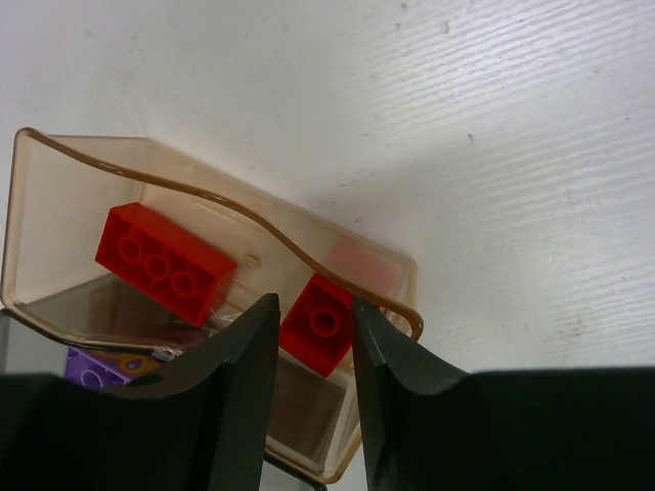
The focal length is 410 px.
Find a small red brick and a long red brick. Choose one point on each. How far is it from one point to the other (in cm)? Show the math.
Small red brick: pixel (323, 325), depth ≈ 17.8 cm
Long red brick: pixel (164, 263), depth ≈ 19.1 cm
Offset across the image ≈ 8.1 cm
Depth offset = 19.1 - 17.8 = 1.3 cm
Total distance = √(offset across the image² + depth offset²) = √(8.1² + 1.3²) = 8.2 cm
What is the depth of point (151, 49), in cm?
18.9
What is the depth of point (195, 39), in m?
0.183
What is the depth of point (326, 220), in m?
0.190
